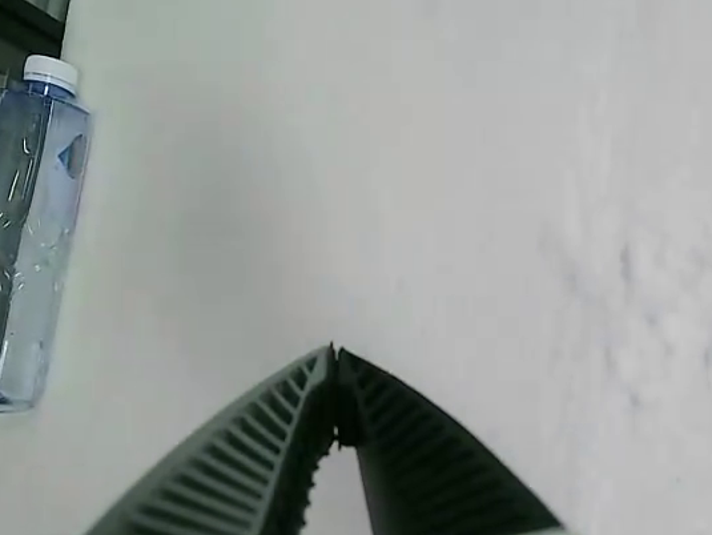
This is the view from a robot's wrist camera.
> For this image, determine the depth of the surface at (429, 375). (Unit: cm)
32.5 centimetres
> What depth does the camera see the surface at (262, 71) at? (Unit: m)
0.389 metres
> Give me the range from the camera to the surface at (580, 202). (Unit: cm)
30.8 centimetres
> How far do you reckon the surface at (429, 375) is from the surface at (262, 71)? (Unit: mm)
221 millimetres
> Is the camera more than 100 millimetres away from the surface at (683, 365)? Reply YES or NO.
YES
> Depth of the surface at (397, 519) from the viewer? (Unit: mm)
89 millimetres
